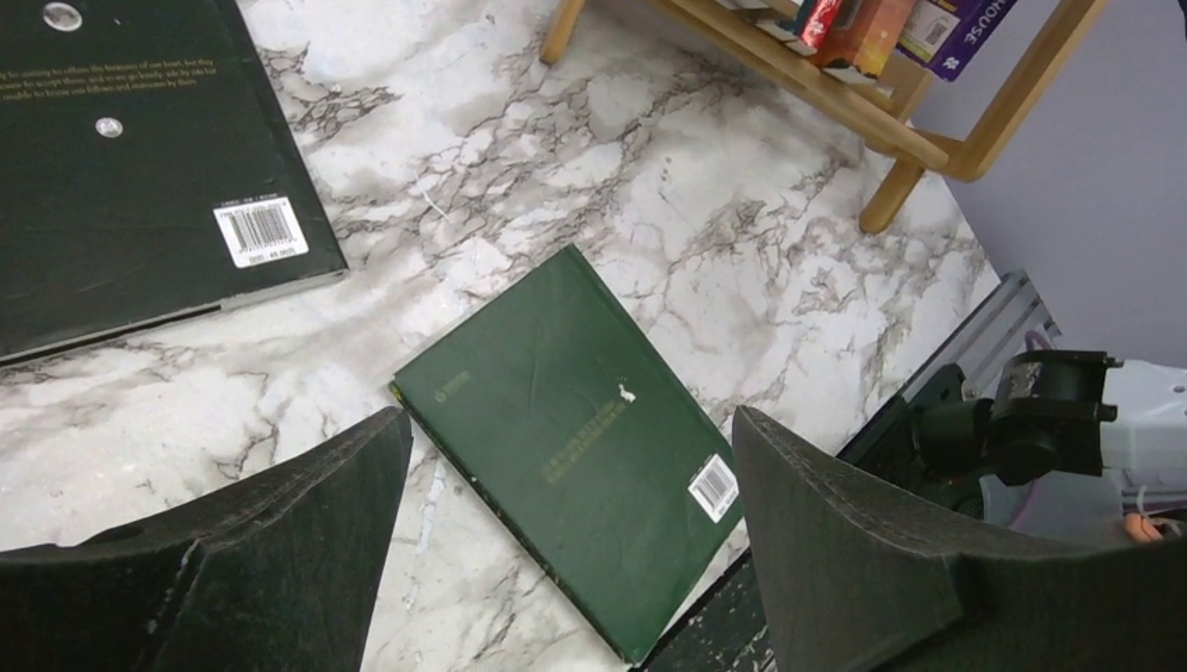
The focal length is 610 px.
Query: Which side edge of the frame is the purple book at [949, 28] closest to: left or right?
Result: right
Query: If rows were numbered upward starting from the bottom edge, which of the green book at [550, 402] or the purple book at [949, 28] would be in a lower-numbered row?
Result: the green book
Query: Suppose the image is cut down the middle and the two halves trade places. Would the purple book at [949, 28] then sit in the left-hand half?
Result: yes
